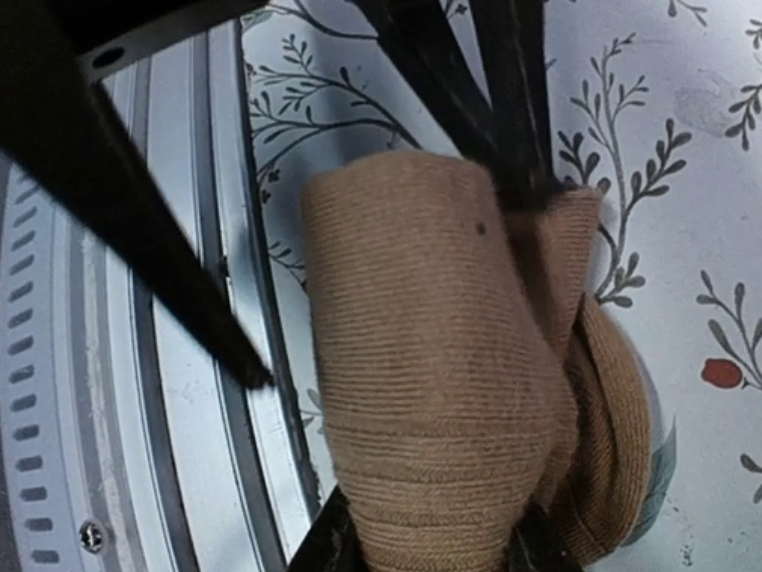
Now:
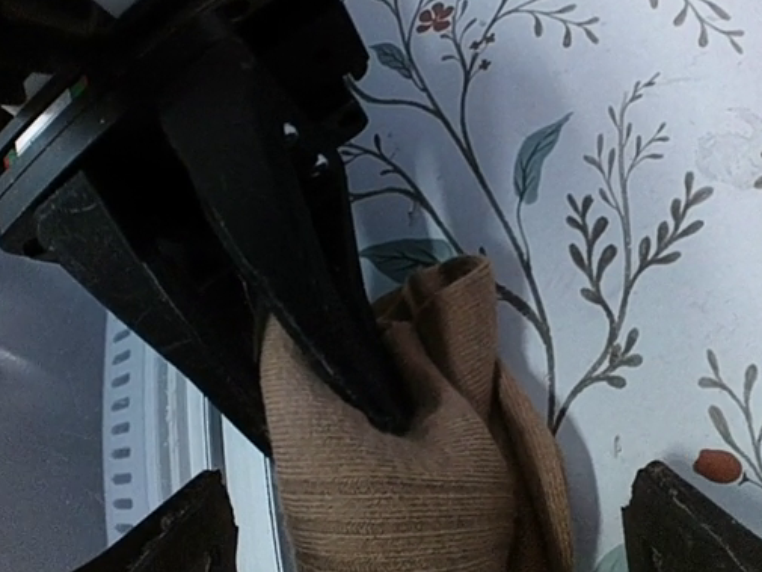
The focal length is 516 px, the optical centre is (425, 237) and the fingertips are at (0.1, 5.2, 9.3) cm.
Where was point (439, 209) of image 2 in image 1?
[422, 140]
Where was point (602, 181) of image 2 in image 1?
[591, 121]
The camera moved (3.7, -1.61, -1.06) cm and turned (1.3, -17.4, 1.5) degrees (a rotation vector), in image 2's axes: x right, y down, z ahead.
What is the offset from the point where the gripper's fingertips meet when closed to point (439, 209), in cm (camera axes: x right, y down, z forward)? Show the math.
Match in image 1: (422, 140)
Lens distortion: small
With the camera's turn undone = (422, 140) rotated by (-1.3, 17.4, -1.5) degrees = (581, 146)
Parallax in x = 581 - 439 = 142 px
Pixels from centre = 581 - 425 = 156 px
Depth = (focal length * move right - pixels from centre * move ahead) / parallax = (516 * 3.7 - 156 * (-1.06)) / 142 = (1909.2 - (-165.36)) / 142 = 2074.56 / 142 = 14.6 cm
Right of the camera = (x - centre x) * depth / focal length = (439 - 425) * 14.6 / 516 = 0.4 cm
Down from the camera = (y - centre y) * depth / focal length = (209 - 237) * 14.6 / 516 = -0.8 cm
Offset = (right, down, depth) - fingertips = (0.4, -0.8, 14.6) - (0.1, 5.2, 9.3) = (0.3, -6.0, 5.3) cm
Between the fingers? no
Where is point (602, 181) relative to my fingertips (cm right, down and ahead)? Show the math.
Match in image 1: (591, 121)
Lens distortion: small
With the camera's turn undone = (591, 121) rotated by (-1.3, 17.4, -1.5) degrees = (784, 108)
Parallax in x = 784 - 602 = 182 px
Pixels from centre = 784 - 425 = 359 px
Depth = (focal length * move right - pixels from centre * move ahead) / parallax = (516 * 3.7 - 359 * (-1.06)) / 182 = (1909.2 - (-380.54)) / 182 = 2289.74 / 182 = 12.6 cm
Right of the camera ≈ 4.5 cm
Down from the camera ≈ -1.4 cm
Offset = (right, down, depth) - fingertips = (4.5, -1.4, 12.6) - (0.1, 5.2, 9.3) = (4.4, -6.6, 3.3) cm
Between the fingers? no
